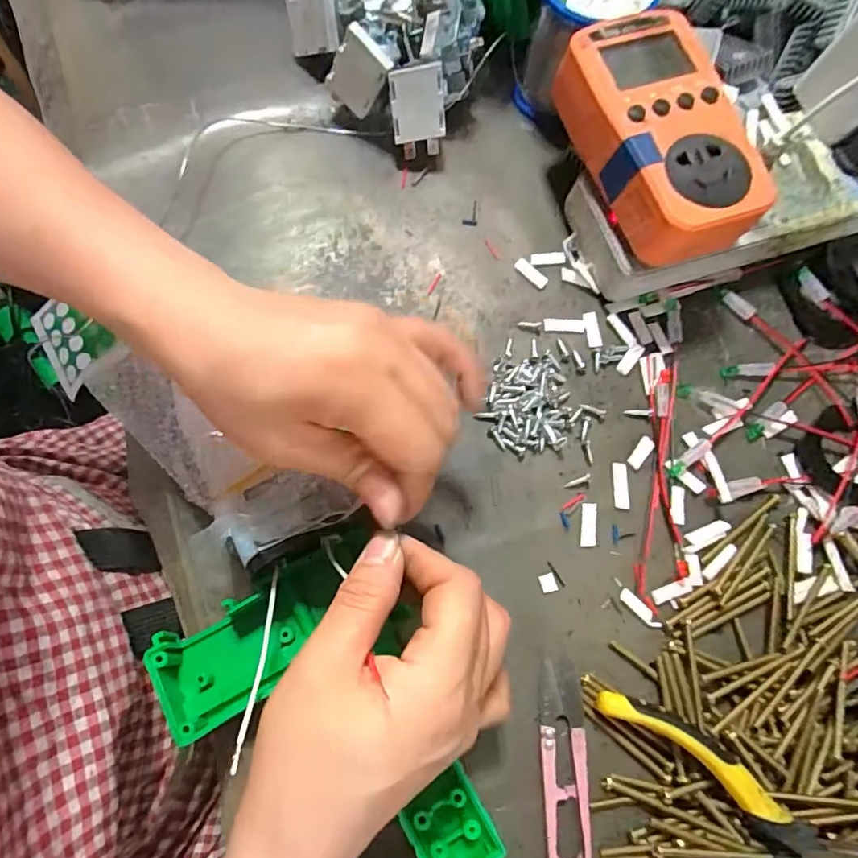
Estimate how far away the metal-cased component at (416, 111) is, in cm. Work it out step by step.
Endpoints: (416, 63), (427, 156)
Physical size ≈ 5.6 cm
Size in the image = √((427 − 416)² + (156 − 63)²) = 94 px
Focal length ≈ 520 px
Depth = focal length × physical size ÷ size in the image = 520 × 5.6 ÷ 94 = 31.0 cm
